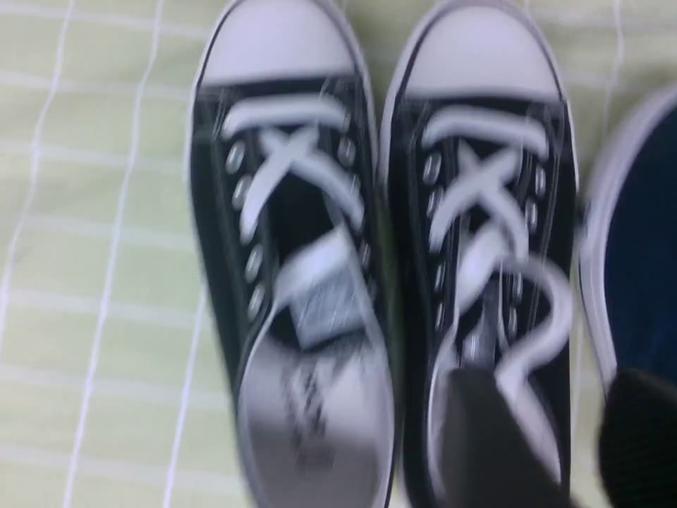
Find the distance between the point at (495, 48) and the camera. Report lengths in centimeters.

Roughly 29.8 centimeters.

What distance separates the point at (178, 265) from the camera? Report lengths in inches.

Roughly 12.8 inches.

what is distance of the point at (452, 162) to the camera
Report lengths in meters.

Roughly 0.274 meters.

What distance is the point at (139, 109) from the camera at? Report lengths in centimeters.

Roughly 33.9 centimeters.

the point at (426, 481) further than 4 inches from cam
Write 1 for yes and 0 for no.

1

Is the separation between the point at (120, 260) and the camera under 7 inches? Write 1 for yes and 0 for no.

0

